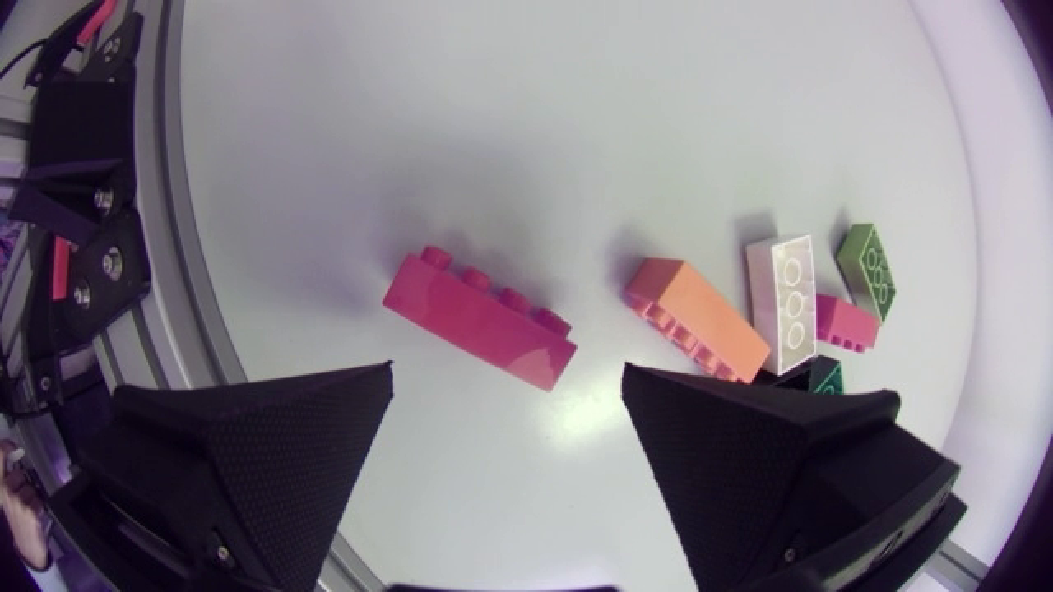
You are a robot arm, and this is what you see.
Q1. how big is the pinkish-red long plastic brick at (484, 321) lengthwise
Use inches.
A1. 2.4 inches

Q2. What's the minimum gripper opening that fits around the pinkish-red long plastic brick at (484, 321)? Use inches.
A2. 0.8 inches

